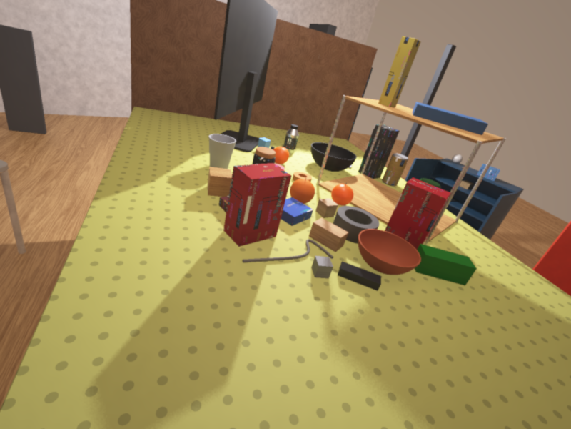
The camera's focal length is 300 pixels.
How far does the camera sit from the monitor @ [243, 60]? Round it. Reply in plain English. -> It's roughly 1.05 m from the lens.
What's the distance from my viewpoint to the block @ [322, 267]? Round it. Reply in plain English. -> 0.61 m.
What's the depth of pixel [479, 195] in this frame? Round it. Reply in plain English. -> 2.18 m from the camera.
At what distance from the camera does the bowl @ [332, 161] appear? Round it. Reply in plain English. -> Roughly 1.16 m from the viewpoint.
